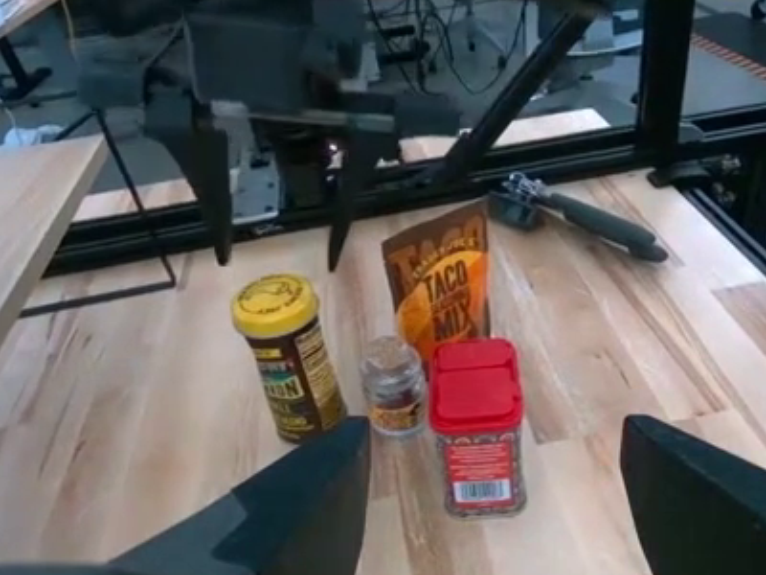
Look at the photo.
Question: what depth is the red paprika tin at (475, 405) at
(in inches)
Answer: Roughly 12.3 inches from the viewpoint.

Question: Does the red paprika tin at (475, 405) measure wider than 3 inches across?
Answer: no

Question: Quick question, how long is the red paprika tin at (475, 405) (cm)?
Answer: Estimated 10.0 centimeters.

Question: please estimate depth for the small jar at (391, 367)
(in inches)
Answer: The small jar at (391, 367) sits about 14.9 inches away.

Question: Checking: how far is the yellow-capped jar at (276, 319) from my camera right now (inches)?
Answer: The depth is 13.7 inches.

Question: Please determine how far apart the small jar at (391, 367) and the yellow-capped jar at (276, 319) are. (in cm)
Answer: Close to 7.4 centimeters.

